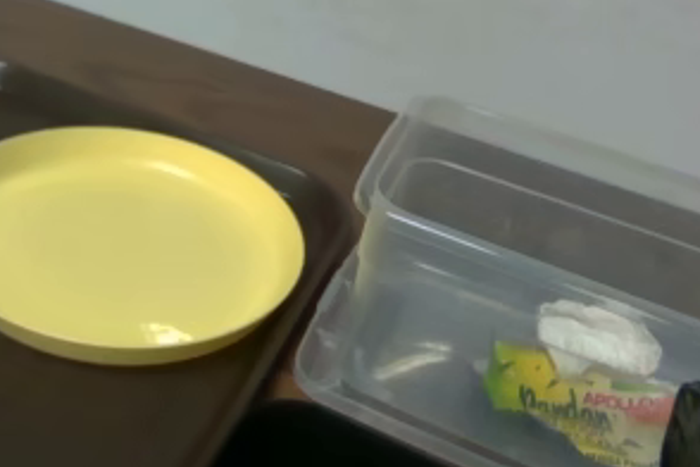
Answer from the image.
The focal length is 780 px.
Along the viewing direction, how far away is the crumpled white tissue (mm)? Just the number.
349
